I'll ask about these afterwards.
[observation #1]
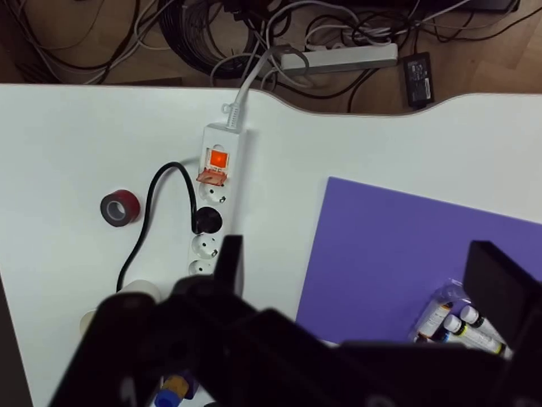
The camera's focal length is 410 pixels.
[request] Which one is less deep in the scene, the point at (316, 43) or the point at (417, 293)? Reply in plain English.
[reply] It's the point at (417, 293).
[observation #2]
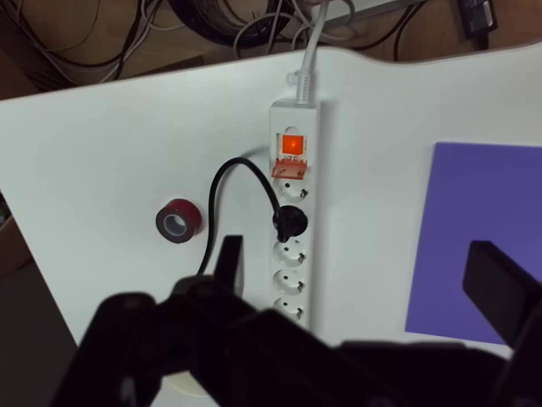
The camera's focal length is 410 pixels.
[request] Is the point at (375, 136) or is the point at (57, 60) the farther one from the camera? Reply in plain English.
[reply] That would be the point at (57, 60).
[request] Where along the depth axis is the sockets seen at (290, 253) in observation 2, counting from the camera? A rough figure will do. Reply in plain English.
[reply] That's 48 cm.
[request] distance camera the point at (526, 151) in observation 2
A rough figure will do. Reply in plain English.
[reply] 41 cm.
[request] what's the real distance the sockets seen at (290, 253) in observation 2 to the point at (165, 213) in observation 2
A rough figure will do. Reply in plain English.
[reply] The distance is about 16 cm.
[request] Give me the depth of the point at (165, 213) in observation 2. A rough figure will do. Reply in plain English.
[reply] About 51 cm from the camera.
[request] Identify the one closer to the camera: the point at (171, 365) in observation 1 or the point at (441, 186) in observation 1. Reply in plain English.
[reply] Pretty sure it's the point at (171, 365) in observation 1.
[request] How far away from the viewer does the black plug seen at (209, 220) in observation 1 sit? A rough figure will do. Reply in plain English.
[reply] The black plug seen at (209, 220) in observation 1 sits about 56 cm away.
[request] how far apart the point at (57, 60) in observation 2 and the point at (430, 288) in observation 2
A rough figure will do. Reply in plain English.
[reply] That's roughly 124 cm.
